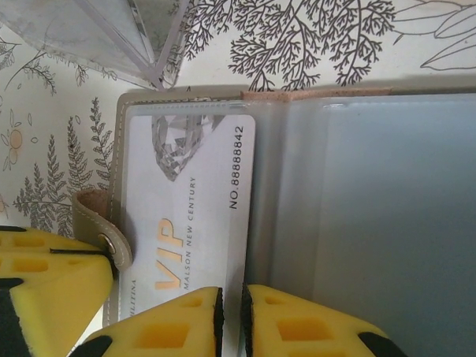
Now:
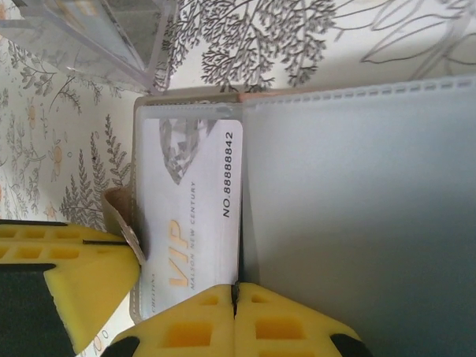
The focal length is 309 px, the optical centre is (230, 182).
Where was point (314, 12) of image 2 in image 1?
[370, 13]
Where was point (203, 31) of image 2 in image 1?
[234, 18]
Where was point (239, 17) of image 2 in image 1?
[281, 8]
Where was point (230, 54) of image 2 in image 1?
[267, 45]
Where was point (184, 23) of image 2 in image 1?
[210, 6]
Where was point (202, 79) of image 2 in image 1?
[230, 68]
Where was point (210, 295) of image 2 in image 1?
moved
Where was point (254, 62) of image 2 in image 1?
[296, 56]
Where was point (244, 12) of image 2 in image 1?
[288, 3]
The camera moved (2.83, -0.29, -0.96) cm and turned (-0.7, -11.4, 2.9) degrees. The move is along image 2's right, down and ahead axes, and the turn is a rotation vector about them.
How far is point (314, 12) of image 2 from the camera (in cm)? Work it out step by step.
In image 1: (370, 13)
Lens distortion: small
With the camera's turn undone = (370, 13) rotated by (0.7, 11.4, -2.9) degrees = (444, -22)
Shift in x = 444 - 314 = 130 px
Pixels from centre = 444 - 230 = 214 px
Depth = (focal length × move right - pixels from centre × move ahead) / shift = (309 × 2.83 - 214 × (-0.96)) / 130 = (874.47 - (-205.44)) / 130 = 1079.91 / 130 = 8.3 cm
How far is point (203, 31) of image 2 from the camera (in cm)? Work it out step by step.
In image 1: (234, 18)
Lens distortion: small
With the camera's turn undone = (234, 18) rotated by (0.7, 11.4, -2.9) degrees = (288, 8)
Shift in x = 288 - 203 = 85 px
Pixels from centre = 288 - 230 = 58 px
Depth = (focal length × move right - pixels from centre × move ahead) / shift = (309 × 2.83 - 58 × (-0.96)) / 85 = (874.47 - (-55.68)) / 85 = 930.15 / 85 = 10.9 cm
